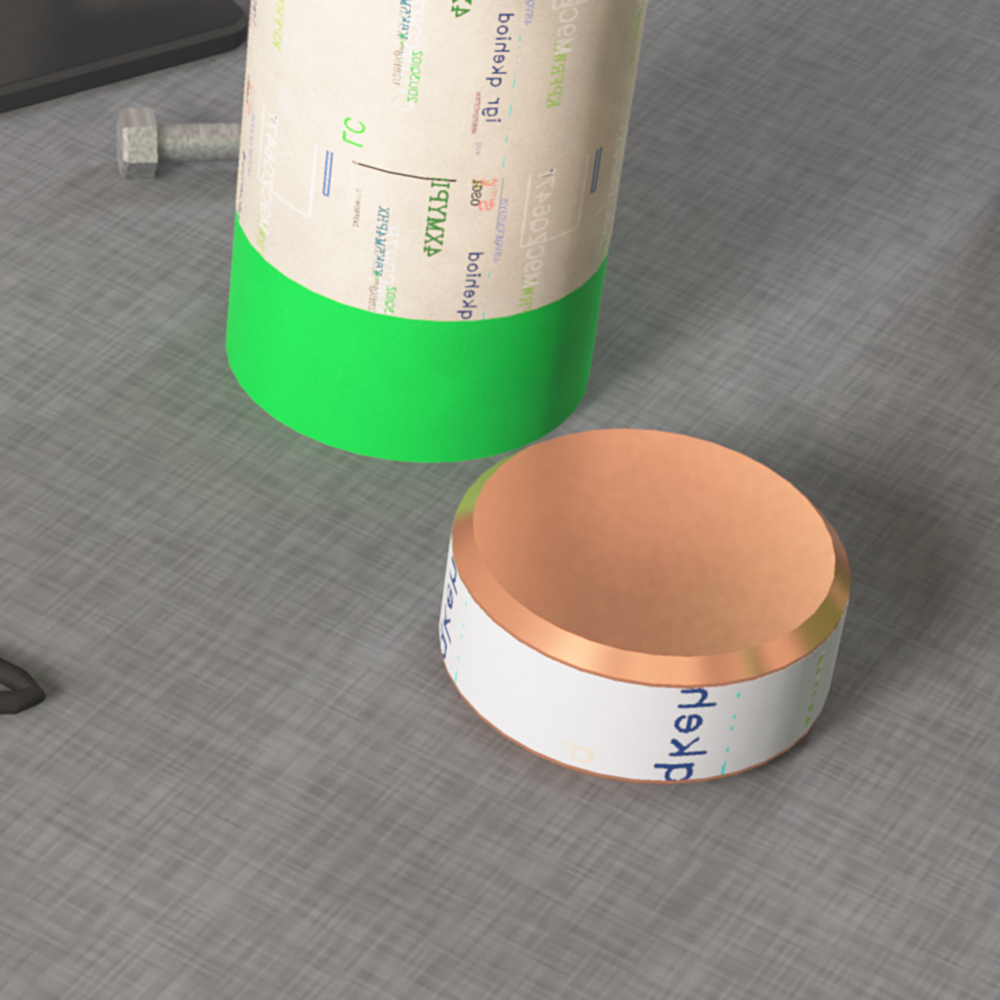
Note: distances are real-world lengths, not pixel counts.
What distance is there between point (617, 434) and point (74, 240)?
17.2 centimetres

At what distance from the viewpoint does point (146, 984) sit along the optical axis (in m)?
0.66

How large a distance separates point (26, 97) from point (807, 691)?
296mm

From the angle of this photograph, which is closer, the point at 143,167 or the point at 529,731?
the point at 529,731

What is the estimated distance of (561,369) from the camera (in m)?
0.80

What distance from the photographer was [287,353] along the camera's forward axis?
79.0 centimetres

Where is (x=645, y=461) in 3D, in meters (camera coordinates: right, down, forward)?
(0.032, -0.008, 0.747)

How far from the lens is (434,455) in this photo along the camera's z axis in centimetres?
79.5

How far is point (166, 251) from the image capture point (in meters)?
0.85

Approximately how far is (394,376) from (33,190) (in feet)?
0.45

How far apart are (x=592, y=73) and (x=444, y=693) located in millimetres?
138

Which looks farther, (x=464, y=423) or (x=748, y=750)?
(x=464, y=423)

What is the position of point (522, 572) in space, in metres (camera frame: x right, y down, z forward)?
(0.005, 0.015, 0.711)

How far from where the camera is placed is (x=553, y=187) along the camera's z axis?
2.494 feet

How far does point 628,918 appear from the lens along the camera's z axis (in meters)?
0.68

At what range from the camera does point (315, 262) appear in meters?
0.77

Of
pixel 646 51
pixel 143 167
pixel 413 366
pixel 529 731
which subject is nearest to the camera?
pixel 529 731

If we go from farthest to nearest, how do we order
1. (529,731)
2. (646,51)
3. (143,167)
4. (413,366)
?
(646,51) > (143,167) > (413,366) > (529,731)

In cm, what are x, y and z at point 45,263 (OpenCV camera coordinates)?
(-11.1, -5.8, 84.3)

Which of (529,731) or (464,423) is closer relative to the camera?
(529,731)

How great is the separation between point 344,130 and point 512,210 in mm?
41

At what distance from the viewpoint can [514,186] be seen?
754 millimetres
